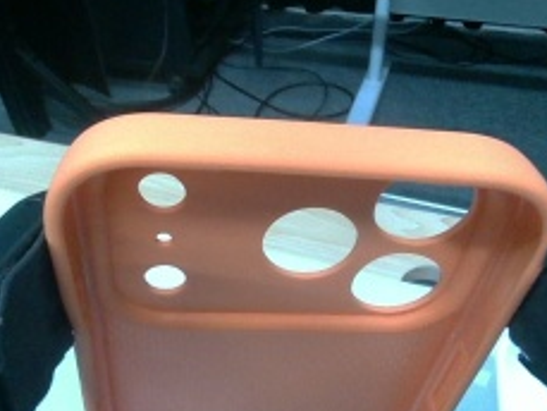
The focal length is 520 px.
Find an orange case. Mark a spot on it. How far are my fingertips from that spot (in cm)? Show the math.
Where the fingertips would meet: pixel (274, 217), depth ≈ 11.2 cm
Orange case: pixel (256, 376), depth ≈ 9.8 cm
Forward = object depth - fingertip depth = 9.8 - 11.2 = -1.4 cm
Right of the fingertips ≈ -0.4 cm
Down from the fingertips ≈ 2.9 cm
Straight-line distance = √(forward² + right² + down²) = √((-1.4)² + (-0.4)² + 2.9²) = 3.2 cm
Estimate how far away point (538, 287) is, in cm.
8.0
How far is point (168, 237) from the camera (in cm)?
8.4
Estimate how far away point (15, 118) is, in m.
1.575
